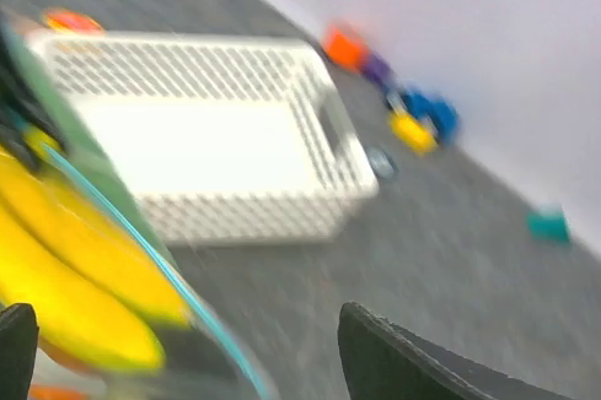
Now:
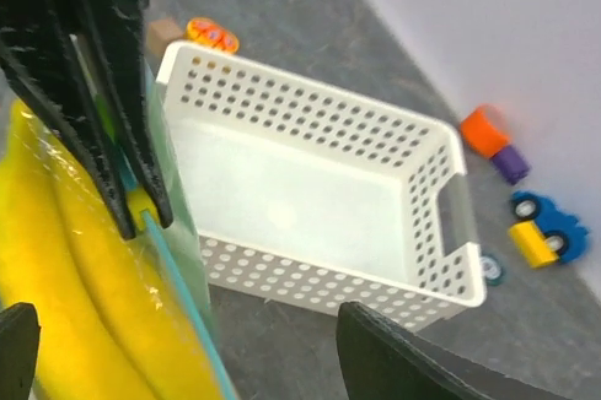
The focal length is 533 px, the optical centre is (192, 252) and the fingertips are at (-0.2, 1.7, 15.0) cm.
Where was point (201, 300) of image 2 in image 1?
[125, 207]
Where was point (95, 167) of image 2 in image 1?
out of view
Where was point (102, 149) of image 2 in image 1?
out of view
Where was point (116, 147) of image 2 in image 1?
[2, 101]
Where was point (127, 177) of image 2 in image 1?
[19, 122]
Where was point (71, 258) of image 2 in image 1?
[5, 208]
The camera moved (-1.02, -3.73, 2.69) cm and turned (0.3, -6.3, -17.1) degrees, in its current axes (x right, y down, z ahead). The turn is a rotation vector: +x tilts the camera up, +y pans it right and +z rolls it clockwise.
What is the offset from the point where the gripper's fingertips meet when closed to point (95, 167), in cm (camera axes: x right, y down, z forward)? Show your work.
Same point in image 1: out of view, so can't triangulate
Estimated depth ≈ 16.5 cm
Right of the camera = (x - centre x) * depth / focal length = (95 - 192) * 16.5 / 533 = -3.0 cm
Down from the camera = (y - centre y) * depth / focal length = (167 - 252) * 16.5 / 533 = -2.6 cm
From the fingertips = (right, down, depth) - fingertips = (-3.0, -2.6, 16.5) - (-0.2, 1.7, 15.0) = (-2.8, -4.3, 1.5) cm
If I closed now, would that point be between the fingertips? no
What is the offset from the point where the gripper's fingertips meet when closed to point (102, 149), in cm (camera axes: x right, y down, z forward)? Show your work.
Same point in image 1: out of view, so can't triangulate
Estimated depth ≈ 16.3 cm
Right of the camera = (x - centre x) * depth / focal length = (102 - 192) * 16.3 / 533 = -2.8 cm
Down from the camera = (y - centre y) * depth / focal length = (149 - 252) * 16.3 / 533 = -3.1 cm
From the fingertips = (right, down, depth) - fingertips = (-2.8, -3.1, 16.3) - (-0.2, 1.7, 15.0) = (-2.6, -4.8, 1.3) cm
If I closed now, would that point be between the fingertips? no
